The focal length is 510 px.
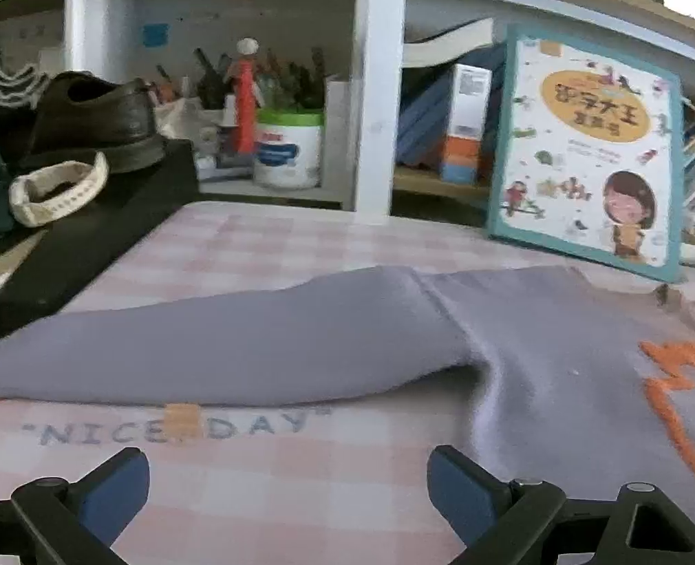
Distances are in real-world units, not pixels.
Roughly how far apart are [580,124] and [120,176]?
0.498 m

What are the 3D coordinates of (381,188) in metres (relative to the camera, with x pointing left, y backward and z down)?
(-0.039, -0.571, -0.105)

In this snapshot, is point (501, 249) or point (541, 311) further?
point (501, 249)

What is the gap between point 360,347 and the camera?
0.952 ft

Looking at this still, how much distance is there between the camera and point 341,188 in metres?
0.643

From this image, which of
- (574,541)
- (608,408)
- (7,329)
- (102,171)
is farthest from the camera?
(102,171)

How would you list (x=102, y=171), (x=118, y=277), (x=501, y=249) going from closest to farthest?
(x=118, y=277) < (x=102, y=171) < (x=501, y=249)

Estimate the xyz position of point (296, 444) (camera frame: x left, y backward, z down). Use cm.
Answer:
(2.2, -22.1, 7.2)

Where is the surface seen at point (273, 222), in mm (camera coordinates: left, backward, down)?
(74, -513, -61)

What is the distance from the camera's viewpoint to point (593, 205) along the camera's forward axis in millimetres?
518

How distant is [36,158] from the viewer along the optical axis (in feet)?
1.458

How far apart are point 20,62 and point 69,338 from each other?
0.807 meters

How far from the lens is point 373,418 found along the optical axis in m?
0.246

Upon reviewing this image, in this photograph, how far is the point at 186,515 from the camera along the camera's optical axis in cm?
17.5

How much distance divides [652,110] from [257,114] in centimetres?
49.5

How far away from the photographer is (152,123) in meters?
0.472

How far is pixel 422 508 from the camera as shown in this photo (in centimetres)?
19.3

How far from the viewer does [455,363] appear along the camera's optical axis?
0.846ft

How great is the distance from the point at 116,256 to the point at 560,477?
1.197ft

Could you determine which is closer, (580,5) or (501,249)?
(501,249)

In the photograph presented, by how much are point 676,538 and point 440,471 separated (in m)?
0.065

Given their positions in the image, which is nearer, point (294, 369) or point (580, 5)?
point (294, 369)

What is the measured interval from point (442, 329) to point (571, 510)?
8.56 inches
